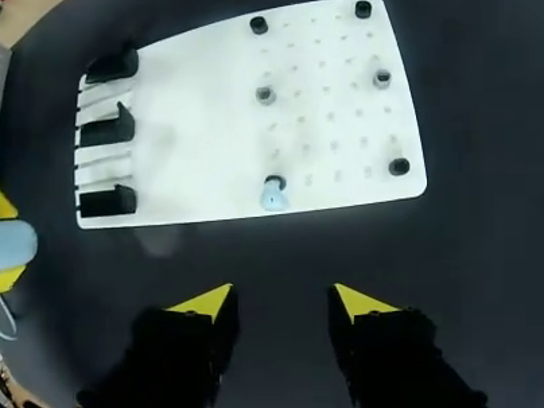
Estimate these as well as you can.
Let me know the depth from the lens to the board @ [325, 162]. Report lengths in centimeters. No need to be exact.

18 centimetres

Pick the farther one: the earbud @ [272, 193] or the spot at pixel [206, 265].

The spot at pixel [206, 265]

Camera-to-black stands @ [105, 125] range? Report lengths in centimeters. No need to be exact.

20 centimetres

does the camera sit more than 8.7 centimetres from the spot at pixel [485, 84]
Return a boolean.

True

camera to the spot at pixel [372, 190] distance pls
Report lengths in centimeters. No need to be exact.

18 centimetres

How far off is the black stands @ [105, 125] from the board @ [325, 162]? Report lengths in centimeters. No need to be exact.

18 centimetres

